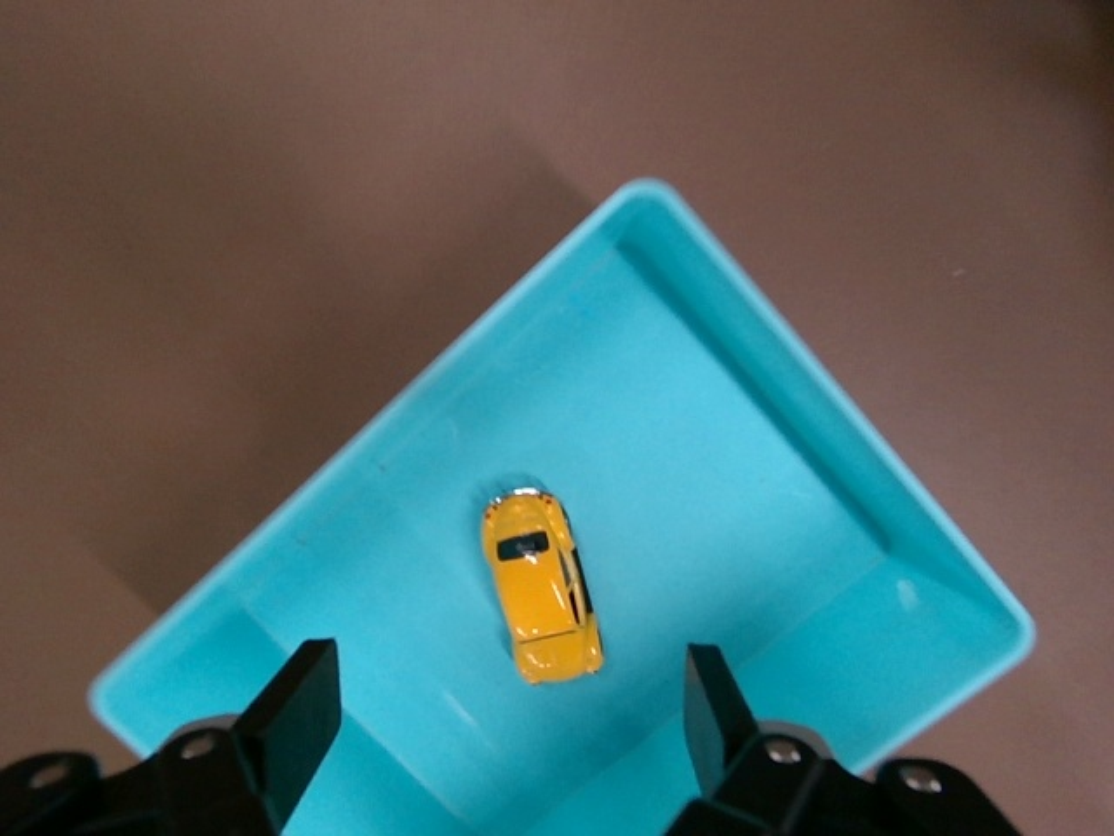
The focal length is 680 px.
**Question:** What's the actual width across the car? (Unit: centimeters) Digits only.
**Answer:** 4.5

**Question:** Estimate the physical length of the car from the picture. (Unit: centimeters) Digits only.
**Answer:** 10.4

